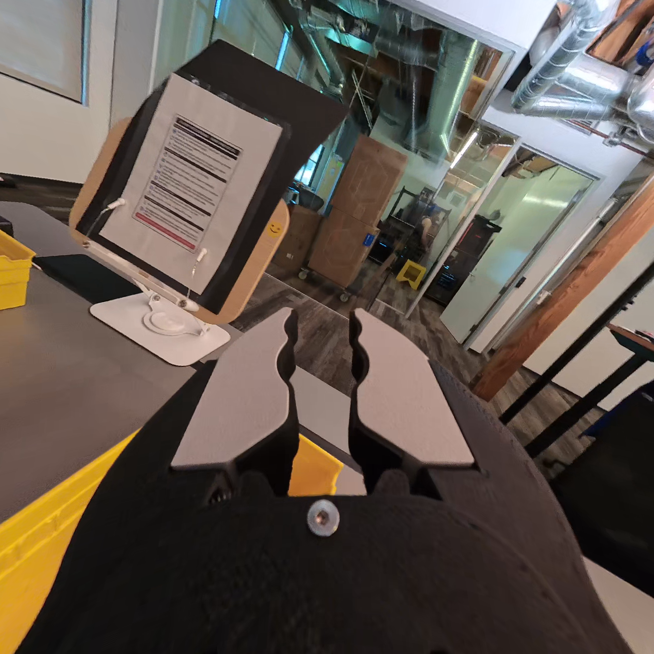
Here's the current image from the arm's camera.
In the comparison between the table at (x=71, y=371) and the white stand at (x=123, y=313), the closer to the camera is the table.
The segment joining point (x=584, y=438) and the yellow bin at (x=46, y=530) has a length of 4.4 m.
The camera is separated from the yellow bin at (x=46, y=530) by 0.2 m.
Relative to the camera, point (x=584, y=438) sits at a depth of 3.1 m.
